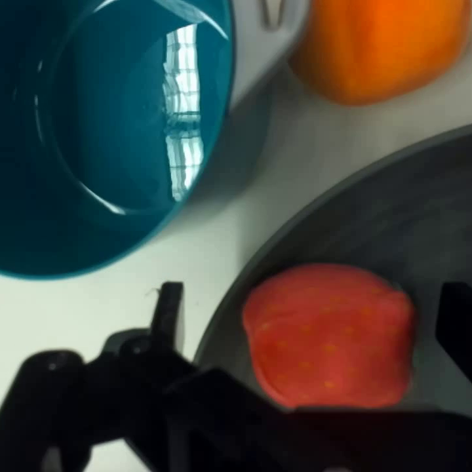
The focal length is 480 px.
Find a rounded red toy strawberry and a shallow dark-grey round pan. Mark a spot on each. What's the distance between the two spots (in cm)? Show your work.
Rounded red toy strawberry: pixel (329, 344), depth ≈ 13.7 cm
Shallow dark-grey round pan: pixel (404, 238), depth ≈ 16.9 cm
Offset in the image plane ≈ 4.5 cm
Depth offset = 16.9 − 13.7 = 3.2 cm
Distance = √(offset in the image plane² + depth offset²) = √(4.5² + 3.2²) = 5.5 cm
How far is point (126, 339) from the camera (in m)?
0.118
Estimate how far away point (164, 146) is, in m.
0.196
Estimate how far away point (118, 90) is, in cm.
19.9
